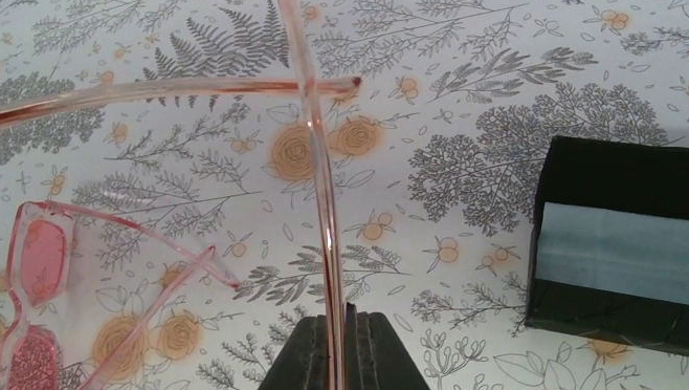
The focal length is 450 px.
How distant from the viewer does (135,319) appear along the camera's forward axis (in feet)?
0.962

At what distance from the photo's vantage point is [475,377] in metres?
0.243

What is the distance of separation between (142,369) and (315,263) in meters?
0.127

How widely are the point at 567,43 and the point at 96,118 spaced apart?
0.360 metres

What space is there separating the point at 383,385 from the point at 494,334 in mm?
204

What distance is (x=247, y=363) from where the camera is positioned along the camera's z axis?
10.59 inches

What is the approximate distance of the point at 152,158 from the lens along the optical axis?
0.335 m

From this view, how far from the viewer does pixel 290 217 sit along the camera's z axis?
296mm

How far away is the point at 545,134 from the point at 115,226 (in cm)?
29.9

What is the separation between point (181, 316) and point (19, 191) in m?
0.185

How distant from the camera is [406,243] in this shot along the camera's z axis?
0.275 m

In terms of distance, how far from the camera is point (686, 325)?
0.680ft

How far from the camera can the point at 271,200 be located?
30.4 cm

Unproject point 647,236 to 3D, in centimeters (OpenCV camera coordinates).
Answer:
(15.9, 2.2, 23.8)

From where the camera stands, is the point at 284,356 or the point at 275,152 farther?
the point at 275,152

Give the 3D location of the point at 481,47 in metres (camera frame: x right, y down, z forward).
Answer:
(0.095, -0.103, 0.313)

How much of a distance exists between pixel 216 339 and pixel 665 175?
0.262 meters

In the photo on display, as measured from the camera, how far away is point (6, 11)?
435 mm

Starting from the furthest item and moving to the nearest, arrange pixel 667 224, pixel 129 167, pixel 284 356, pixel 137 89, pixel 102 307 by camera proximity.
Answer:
pixel 137 89 > pixel 129 167 > pixel 102 307 > pixel 667 224 > pixel 284 356

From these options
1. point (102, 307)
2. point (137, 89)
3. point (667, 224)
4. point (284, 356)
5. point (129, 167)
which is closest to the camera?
point (284, 356)

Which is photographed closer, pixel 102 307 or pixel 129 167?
pixel 102 307

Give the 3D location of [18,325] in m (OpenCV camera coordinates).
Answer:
(-0.227, 0.091, 0.308)
